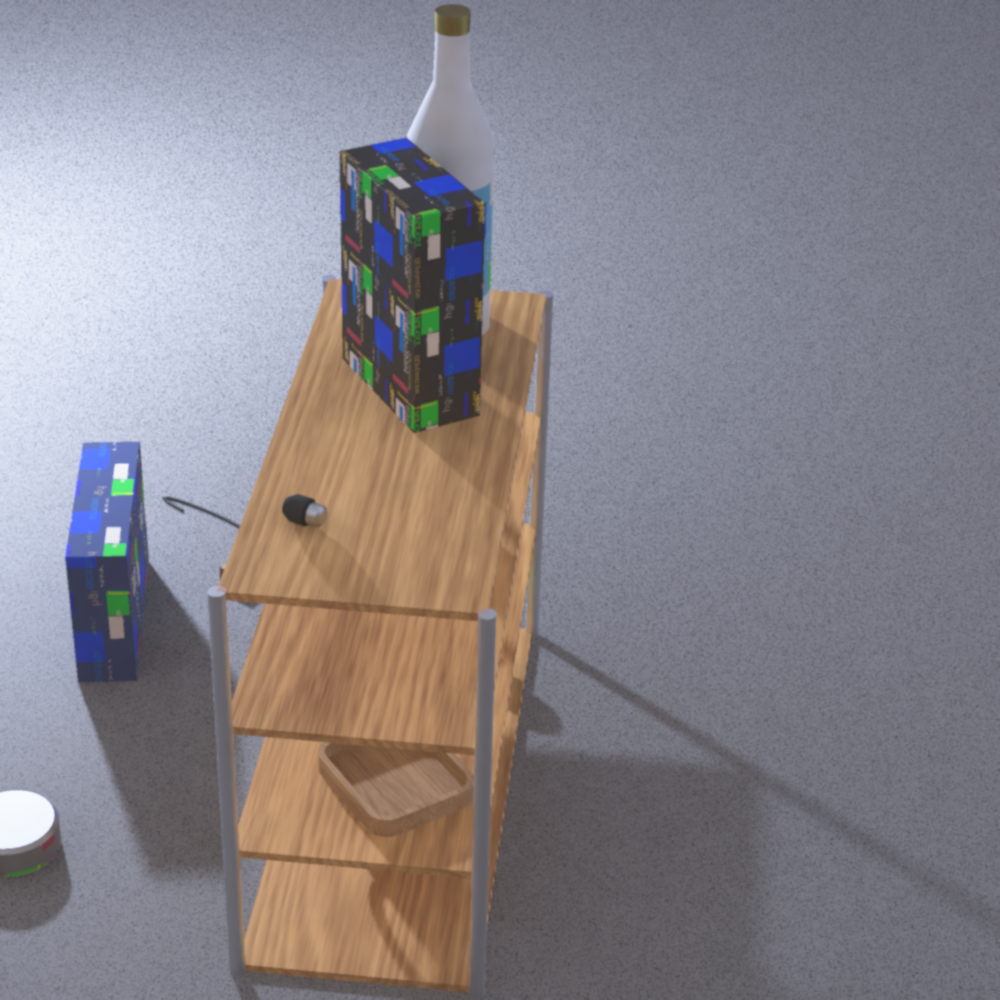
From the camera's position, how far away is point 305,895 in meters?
1.97

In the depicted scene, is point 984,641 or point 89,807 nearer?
point 89,807

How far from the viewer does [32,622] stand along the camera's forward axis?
2.30 m

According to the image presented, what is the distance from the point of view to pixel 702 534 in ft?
8.10

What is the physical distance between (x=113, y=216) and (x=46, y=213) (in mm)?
94

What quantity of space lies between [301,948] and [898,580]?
32.90 inches

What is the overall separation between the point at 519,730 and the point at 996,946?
1.657 ft

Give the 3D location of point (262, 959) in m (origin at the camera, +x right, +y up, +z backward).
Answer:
(-0.204, -0.395, -1.901)

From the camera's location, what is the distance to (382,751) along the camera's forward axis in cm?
192.7

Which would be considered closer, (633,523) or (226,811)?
(226,811)

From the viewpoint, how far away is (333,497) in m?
1.79

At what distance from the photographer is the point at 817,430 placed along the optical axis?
2.66 meters

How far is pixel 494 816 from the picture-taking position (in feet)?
6.76

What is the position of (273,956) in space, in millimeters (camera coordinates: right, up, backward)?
(-195, -393, -1904)

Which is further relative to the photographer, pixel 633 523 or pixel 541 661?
pixel 633 523

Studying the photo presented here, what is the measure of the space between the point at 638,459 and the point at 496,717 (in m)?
0.69

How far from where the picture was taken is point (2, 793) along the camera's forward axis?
6.656 ft
